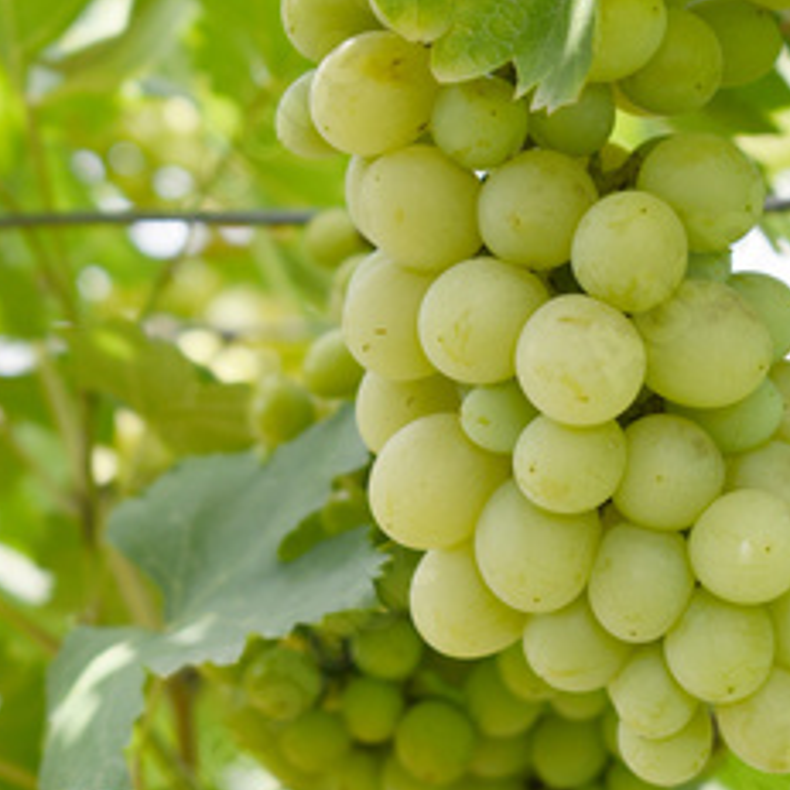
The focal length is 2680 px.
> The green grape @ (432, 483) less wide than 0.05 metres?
Yes.
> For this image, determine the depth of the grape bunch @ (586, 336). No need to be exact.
About 0.46 metres.
